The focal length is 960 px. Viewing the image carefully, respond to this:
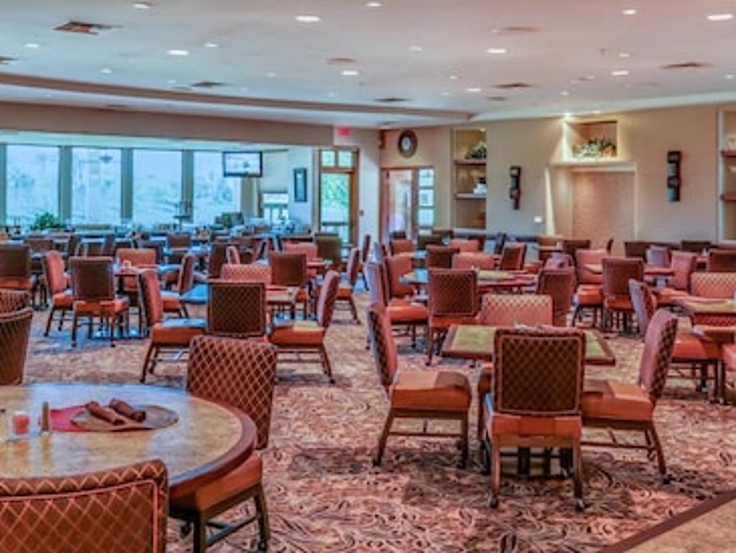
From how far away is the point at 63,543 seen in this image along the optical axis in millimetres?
2218

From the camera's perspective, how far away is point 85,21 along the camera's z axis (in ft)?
27.6

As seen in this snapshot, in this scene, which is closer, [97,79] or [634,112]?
[97,79]

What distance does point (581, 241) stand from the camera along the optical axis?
15607 millimetres

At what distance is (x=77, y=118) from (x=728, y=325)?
36.8ft

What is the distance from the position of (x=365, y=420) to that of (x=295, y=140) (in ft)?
40.4

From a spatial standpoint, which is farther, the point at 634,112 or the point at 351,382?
the point at 634,112

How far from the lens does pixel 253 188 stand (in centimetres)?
2301

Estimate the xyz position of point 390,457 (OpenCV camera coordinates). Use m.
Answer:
(0.13, 1.10, 5.79)

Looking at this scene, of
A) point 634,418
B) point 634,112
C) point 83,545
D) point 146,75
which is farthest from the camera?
point 634,112

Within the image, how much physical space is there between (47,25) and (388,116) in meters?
9.26

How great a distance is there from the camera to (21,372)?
5.42 m

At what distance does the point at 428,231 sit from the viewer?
64.3 feet

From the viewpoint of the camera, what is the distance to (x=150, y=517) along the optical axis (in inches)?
90.9

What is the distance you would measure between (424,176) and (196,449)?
55.5ft

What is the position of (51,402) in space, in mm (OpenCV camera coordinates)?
(-1221, 486, 3648)

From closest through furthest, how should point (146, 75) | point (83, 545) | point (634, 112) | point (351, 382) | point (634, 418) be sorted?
point (83, 545), point (634, 418), point (351, 382), point (146, 75), point (634, 112)

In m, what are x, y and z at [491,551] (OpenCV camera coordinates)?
(0.54, 1.22, 4.21)

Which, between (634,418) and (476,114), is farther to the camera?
(476,114)

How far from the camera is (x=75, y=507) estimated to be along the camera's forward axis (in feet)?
7.30

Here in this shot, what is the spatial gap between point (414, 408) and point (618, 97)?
1044 centimetres

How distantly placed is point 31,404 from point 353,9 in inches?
202

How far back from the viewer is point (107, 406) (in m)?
3.46
